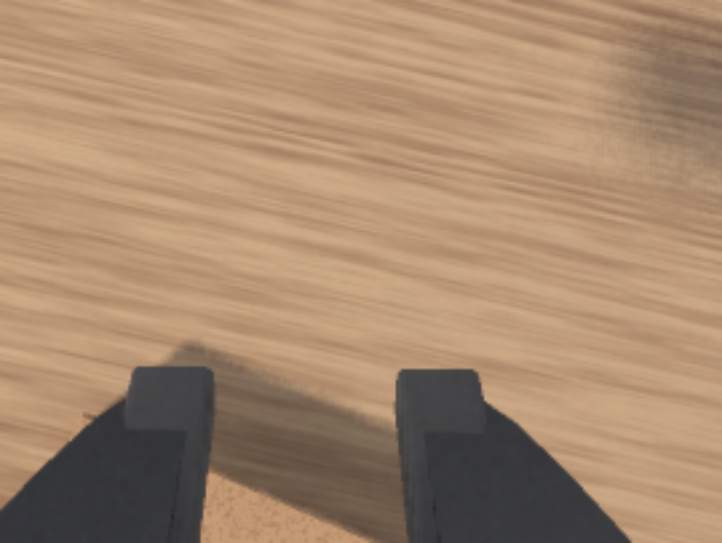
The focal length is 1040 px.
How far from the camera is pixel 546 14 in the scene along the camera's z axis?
11.48 inches

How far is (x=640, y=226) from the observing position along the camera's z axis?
285 mm

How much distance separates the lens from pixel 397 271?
0.275 m

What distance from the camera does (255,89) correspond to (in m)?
0.278

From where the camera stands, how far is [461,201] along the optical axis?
11.02 inches

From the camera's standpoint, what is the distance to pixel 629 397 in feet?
0.909
